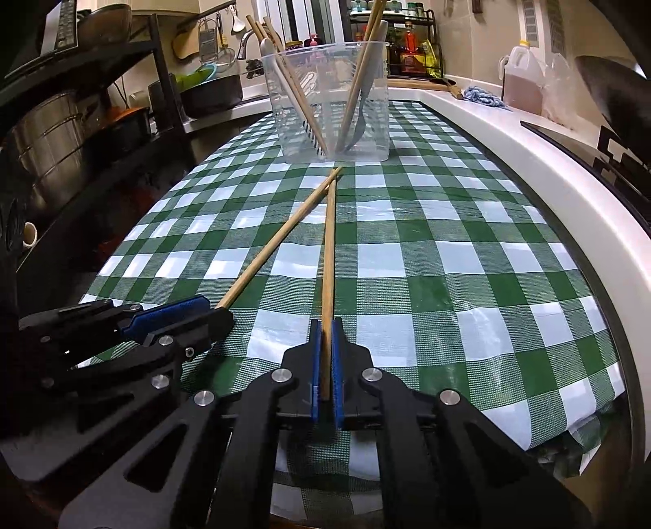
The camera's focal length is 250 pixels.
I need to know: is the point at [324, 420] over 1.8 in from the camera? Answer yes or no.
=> Yes.
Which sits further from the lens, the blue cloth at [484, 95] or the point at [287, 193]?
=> The blue cloth at [484, 95].
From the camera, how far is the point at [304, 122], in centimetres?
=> 27.1 cm.
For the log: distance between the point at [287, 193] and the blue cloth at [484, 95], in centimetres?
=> 55.6 cm.
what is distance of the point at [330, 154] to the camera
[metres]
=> 0.295 m.
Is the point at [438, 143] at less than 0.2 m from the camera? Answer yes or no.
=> No.
